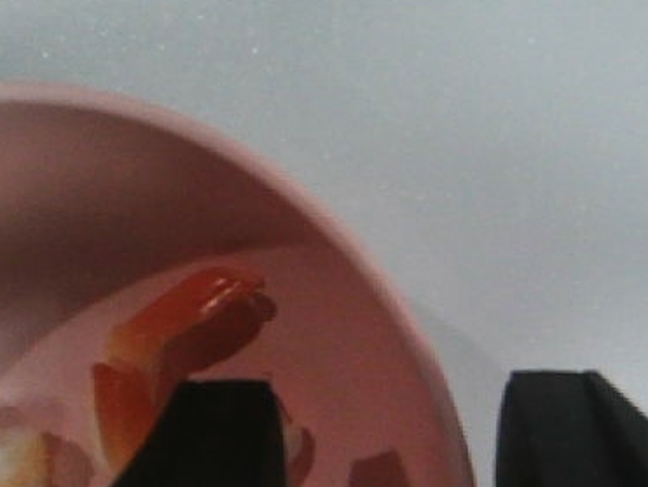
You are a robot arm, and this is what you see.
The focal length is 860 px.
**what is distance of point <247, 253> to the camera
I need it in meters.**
~0.164 m.

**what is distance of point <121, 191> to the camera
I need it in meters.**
~0.149 m.

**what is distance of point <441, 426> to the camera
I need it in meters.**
~0.146 m.

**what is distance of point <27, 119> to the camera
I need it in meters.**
~0.134 m.

